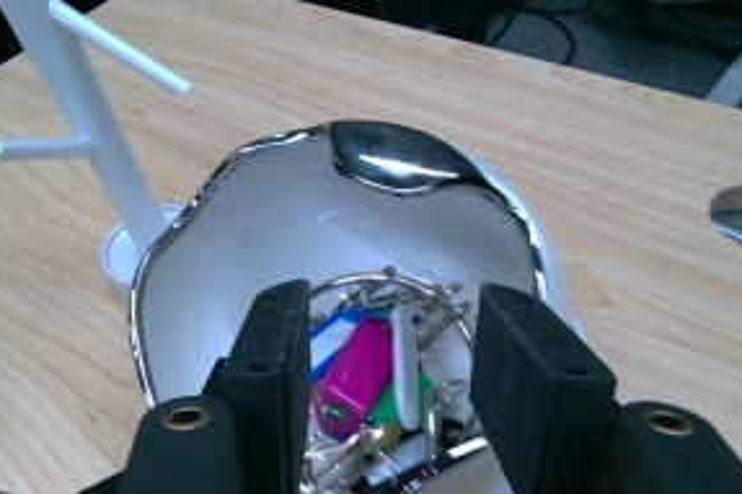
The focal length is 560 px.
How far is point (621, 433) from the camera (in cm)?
7.0
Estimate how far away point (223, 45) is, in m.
0.44
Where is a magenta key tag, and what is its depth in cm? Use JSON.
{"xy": [358, 376], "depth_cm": 20.1}
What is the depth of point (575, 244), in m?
0.28
